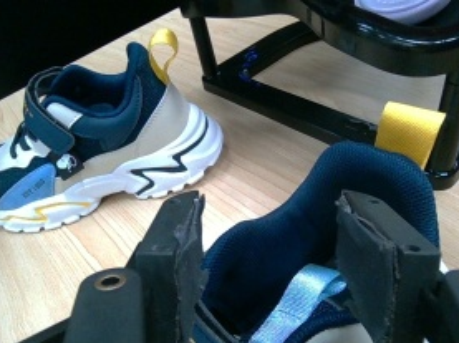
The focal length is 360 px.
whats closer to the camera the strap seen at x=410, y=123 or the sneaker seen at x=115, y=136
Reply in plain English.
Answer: Between the strap seen at x=410, y=123 and the sneaker seen at x=115, y=136, the one that comes first in depth is the strap.
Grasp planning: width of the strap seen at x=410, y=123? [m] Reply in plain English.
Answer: From the image, the width of the strap seen at x=410, y=123 is estimated at 0.019 meters.
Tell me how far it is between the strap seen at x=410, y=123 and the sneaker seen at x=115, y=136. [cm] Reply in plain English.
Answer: Taking depth into account, the strap seen at x=410, y=123 and the sneaker seen at x=115, y=136 are 19.2 centimeters apart.
